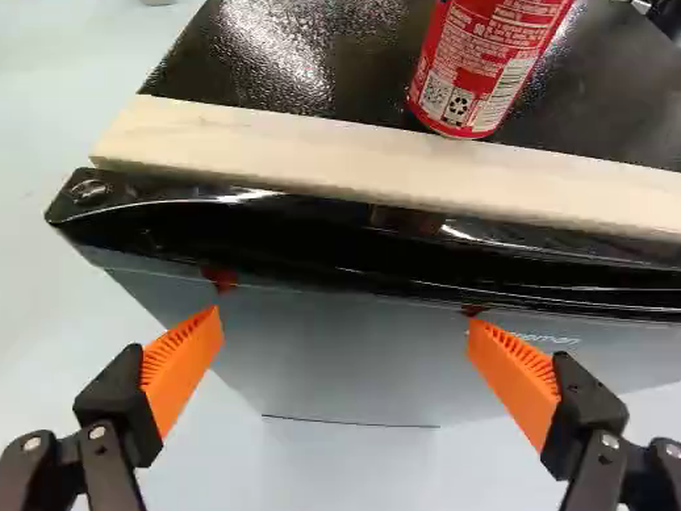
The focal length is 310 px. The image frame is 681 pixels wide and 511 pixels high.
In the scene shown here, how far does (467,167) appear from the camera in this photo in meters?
0.170

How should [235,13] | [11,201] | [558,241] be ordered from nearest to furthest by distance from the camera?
[558,241] → [235,13] → [11,201]

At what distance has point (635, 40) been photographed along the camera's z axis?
0.995ft

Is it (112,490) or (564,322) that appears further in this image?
(564,322)

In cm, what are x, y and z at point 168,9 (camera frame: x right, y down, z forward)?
(-102.5, -146.9, 184.2)

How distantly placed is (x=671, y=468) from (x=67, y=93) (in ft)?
6.410

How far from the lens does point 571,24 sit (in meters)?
0.304

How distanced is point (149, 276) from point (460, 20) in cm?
19.9

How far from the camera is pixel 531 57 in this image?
5.53 inches

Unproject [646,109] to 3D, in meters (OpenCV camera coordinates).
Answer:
(0.235, -0.112, 0.229)

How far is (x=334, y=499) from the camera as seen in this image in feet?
2.366

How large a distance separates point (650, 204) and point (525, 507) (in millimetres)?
906

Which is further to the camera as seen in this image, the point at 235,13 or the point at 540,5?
the point at 235,13

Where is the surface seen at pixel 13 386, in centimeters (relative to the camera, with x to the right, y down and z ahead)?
(-78.7, 31.7, 76.2)

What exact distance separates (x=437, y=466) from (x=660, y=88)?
848mm

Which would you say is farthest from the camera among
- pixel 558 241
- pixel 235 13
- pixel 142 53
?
pixel 142 53

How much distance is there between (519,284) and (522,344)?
30 millimetres

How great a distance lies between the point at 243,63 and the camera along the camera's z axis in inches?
8.15

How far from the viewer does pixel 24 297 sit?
878 mm

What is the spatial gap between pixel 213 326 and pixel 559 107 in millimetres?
271

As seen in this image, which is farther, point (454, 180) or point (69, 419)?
point (69, 419)

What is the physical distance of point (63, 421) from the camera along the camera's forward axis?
73.8 centimetres

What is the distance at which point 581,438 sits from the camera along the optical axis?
10.5cm
